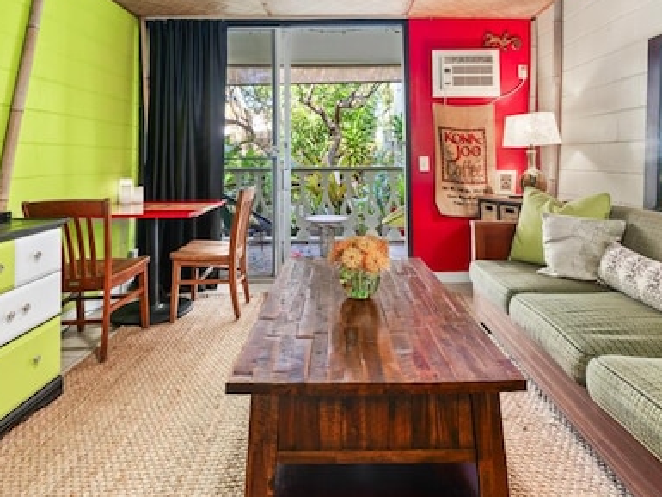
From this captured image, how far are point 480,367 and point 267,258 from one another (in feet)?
12.9

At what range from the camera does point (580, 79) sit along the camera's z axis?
346 cm

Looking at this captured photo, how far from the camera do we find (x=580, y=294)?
7.81ft

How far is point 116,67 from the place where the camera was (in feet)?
12.1

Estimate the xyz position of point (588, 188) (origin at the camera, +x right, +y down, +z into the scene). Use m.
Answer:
(1.80, -0.44, 3.43)

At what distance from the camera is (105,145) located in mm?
3600

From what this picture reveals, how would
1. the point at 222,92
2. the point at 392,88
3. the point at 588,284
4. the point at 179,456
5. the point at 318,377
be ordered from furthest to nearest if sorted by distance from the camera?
the point at 392,88 → the point at 222,92 → the point at 588,284 → the point at 179,456 → the point at 318,377

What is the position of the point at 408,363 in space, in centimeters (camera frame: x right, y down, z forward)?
(21, 31, 138)

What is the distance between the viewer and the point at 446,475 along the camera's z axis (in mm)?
1471

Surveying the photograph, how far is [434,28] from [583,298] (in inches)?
109

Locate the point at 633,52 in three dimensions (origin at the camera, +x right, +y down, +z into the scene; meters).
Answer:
(1.79, -1.17, 2.84)

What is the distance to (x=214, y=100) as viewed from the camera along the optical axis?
13.2 feet

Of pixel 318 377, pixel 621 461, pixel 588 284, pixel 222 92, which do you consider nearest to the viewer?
pixel 318 377

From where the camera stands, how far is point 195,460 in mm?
1813

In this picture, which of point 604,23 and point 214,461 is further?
point 604,23

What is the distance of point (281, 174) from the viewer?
4296 millimetres

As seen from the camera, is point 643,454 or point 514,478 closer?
point 643,454

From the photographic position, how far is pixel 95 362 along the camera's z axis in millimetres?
2663

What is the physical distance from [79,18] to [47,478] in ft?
9.39

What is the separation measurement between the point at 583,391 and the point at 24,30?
10.7 ft

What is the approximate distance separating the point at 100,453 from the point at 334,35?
4974mm

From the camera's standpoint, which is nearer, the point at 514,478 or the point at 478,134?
the point at 514,478

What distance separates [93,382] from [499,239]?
8.23ft
